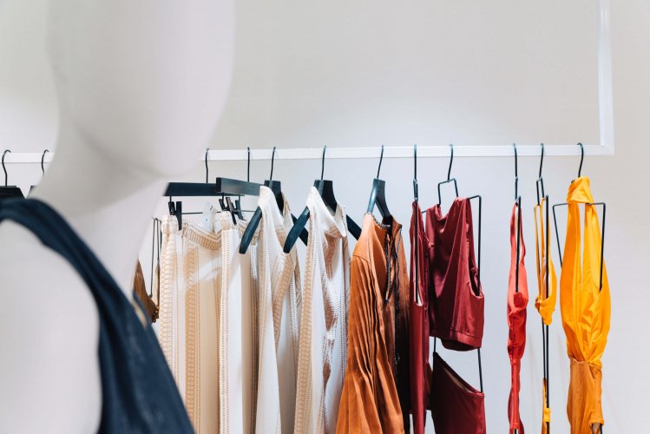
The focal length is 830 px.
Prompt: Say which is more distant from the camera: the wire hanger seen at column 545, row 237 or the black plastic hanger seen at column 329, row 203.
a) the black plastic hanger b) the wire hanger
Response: b)

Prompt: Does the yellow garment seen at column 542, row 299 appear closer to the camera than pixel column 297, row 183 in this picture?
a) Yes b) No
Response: a)

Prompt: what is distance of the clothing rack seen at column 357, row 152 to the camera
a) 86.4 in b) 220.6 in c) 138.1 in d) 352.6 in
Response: a)

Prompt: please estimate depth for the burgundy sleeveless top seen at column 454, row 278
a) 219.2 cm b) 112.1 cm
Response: a)

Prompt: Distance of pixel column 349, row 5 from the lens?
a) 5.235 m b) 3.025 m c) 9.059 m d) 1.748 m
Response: b)

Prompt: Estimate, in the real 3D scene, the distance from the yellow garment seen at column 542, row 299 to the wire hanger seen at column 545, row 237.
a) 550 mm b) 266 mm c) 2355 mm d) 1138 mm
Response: a)

